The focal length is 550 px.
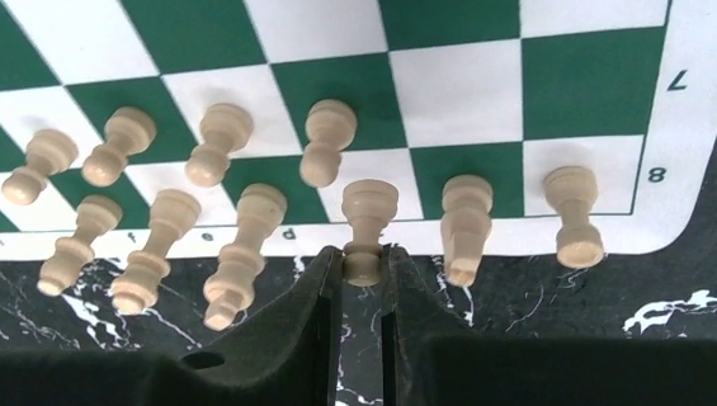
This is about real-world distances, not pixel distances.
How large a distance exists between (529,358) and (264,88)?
0.503 feet

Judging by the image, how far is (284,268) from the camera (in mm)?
250

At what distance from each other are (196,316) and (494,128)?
7.88 inches

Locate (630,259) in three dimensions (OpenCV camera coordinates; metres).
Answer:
(0.106, 0.022, 0.208)

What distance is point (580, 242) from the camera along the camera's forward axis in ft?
0.522

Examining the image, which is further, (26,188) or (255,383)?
(26,188)

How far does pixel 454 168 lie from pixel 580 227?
4.6cm

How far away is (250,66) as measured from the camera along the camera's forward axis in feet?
0.552

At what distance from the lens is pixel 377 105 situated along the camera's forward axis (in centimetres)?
17.1

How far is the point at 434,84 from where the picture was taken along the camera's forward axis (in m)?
0.162

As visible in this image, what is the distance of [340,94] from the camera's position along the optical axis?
0.170m

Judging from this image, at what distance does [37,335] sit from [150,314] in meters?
0.099

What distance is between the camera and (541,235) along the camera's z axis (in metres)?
0.204

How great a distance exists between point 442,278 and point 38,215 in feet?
0.583

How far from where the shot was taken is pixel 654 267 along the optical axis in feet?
0.686

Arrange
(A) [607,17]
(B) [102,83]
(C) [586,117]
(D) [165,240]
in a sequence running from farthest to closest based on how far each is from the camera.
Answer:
(D) [165,240]
(B) [102,83]
(C) [586,117]
(A) [607,17]

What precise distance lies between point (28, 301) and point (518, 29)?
0.300 m

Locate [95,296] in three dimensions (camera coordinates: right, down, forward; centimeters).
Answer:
(-13.8, 4.9, 29.8)

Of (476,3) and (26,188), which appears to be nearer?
(476,3)

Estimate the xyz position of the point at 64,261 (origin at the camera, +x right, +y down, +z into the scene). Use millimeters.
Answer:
(-108, 22, 209)

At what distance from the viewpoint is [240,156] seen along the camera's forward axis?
0.652 ft

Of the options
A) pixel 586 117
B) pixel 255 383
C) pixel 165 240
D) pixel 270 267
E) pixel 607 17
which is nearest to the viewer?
pixel 255 383

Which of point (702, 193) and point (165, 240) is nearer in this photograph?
point (702, 193)
